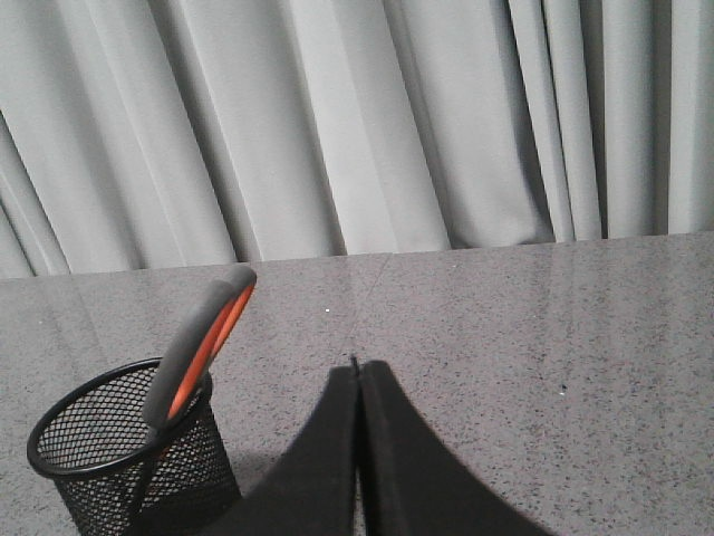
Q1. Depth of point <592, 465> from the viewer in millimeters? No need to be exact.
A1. About 310mm.

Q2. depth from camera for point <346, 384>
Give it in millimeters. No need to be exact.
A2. About 100mm.

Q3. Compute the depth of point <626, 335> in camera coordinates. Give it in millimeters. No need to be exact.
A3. About 415mm.

